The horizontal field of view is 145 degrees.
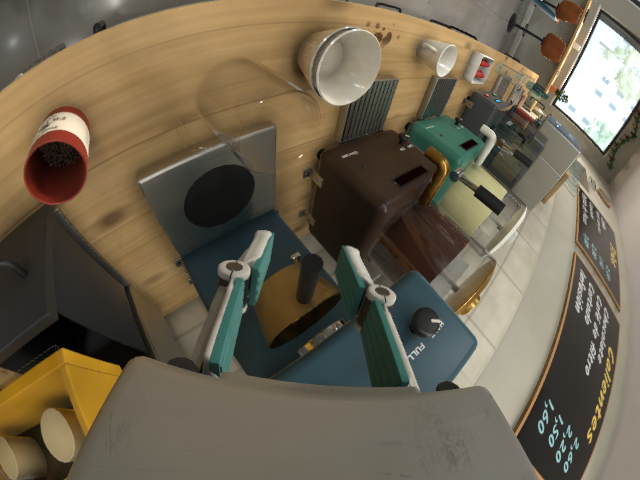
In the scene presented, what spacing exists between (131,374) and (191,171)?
0.330 meters

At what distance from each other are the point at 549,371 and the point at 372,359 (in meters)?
1.028

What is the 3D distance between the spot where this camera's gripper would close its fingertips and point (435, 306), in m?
0.151

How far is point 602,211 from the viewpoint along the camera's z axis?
145.4 centimetres

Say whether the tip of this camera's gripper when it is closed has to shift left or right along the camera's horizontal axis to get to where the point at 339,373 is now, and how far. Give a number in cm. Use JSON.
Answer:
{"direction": "right", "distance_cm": 2.6}

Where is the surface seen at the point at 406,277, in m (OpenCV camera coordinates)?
(0.090, 0.039, 0.252)

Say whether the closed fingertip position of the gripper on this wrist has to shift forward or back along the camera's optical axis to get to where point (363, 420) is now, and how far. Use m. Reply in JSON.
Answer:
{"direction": "back", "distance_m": 0.129}

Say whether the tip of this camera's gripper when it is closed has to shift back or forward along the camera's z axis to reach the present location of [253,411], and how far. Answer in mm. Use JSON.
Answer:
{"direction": "back", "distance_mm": 132}

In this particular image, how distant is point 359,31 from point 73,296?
46.3 centimetres

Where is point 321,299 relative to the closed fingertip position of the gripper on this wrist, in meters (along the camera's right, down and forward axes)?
(0.012, 0.045, 0.089)

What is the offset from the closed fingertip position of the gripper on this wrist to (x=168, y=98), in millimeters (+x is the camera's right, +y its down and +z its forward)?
(-171, -186, 59)

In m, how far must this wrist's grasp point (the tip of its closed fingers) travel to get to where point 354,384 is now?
0.111

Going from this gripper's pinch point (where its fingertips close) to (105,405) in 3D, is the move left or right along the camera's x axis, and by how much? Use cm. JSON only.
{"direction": "left", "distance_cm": 3.1}

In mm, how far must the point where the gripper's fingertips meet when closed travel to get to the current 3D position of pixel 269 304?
119

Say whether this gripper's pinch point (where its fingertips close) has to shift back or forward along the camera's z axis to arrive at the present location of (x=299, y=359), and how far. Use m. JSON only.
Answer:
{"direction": "forward", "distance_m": 0.026}

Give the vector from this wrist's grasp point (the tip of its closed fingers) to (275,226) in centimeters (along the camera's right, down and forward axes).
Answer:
(-7.8, -4.4, 32.1)

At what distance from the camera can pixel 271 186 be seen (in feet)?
1.485

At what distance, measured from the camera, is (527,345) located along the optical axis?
63.7cm

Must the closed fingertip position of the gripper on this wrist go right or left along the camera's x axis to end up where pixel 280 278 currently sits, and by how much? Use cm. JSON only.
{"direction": "left", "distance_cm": 3.4}

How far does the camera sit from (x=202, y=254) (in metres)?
0.436
